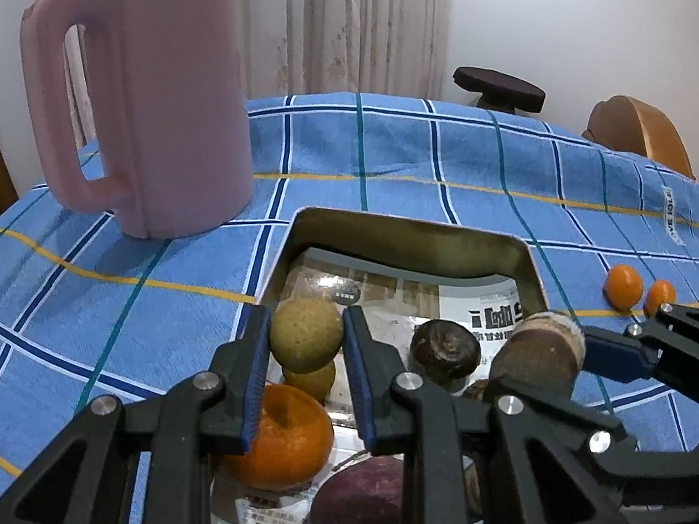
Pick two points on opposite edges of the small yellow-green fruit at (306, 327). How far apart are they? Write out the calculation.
Real span ≈ 2.5 cm
Endpoints: (306, 297), (306, 373)
Span in pixels = 373 - 297 = 76 px
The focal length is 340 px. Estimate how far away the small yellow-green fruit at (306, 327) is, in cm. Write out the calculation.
Distance = focal length · real span / span in pixels = 340 · 2.5 / 76 = 11.2 cm
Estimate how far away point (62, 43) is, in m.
0.135
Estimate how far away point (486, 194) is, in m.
0.306
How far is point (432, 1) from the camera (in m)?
1.725
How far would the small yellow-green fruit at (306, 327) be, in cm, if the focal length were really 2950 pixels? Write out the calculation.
Distance = focal length · real span / span in pixels = 2950 · 2.5 / 76 = 97.0 cm
